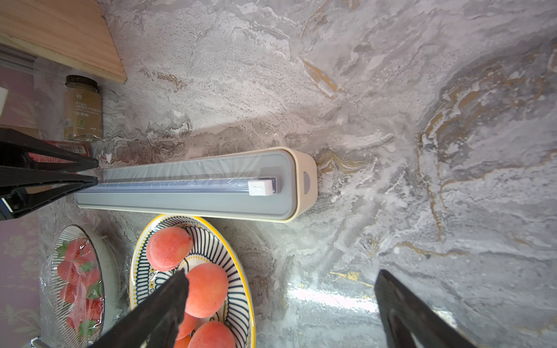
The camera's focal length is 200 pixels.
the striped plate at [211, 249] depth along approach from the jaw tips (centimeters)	11.3
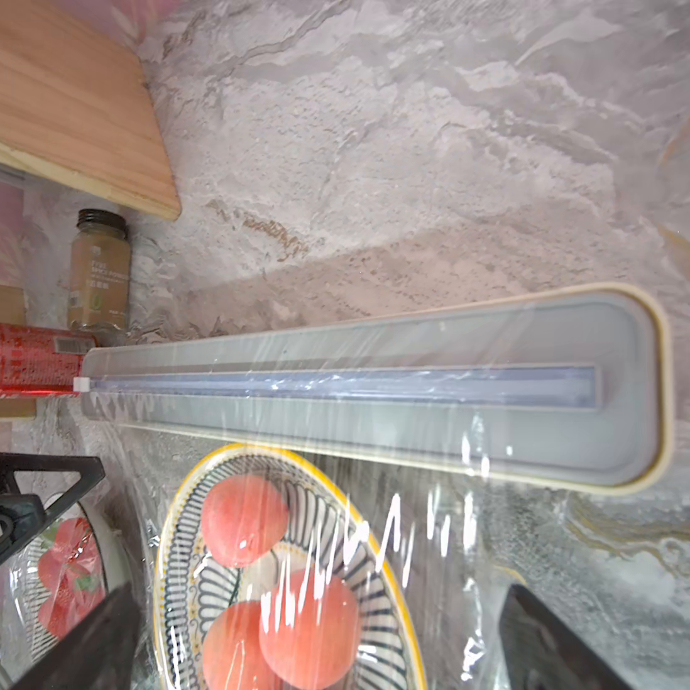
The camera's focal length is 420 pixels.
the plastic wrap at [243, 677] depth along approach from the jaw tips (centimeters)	6.5
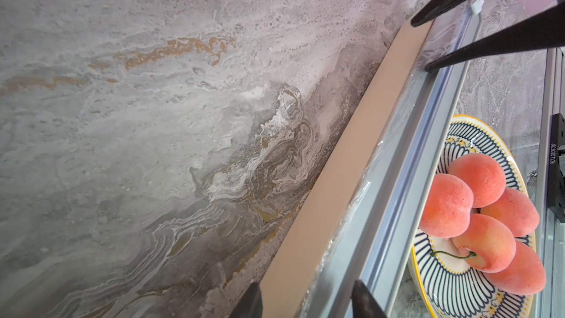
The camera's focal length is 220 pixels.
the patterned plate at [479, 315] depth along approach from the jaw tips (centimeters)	6.8
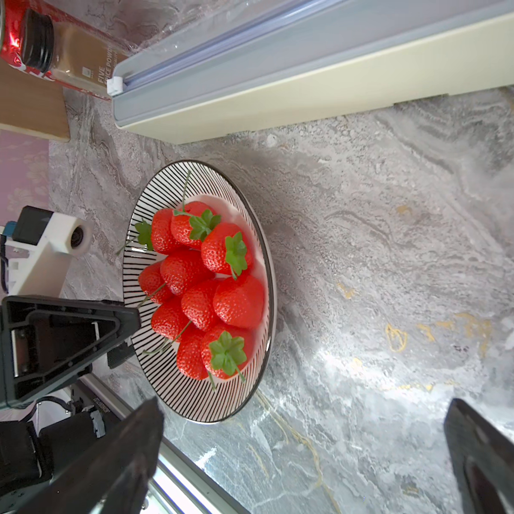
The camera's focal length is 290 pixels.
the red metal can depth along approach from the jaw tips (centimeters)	24.8
